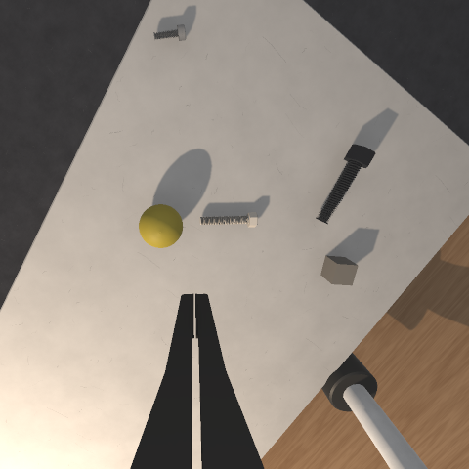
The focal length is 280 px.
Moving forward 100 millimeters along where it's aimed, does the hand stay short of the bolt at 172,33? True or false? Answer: True
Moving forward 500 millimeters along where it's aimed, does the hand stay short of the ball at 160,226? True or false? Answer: False
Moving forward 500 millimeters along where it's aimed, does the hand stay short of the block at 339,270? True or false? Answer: False
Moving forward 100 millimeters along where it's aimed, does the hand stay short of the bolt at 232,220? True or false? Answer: True
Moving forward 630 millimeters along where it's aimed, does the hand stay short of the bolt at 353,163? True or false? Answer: False
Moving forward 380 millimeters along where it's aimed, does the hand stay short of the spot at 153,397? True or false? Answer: False
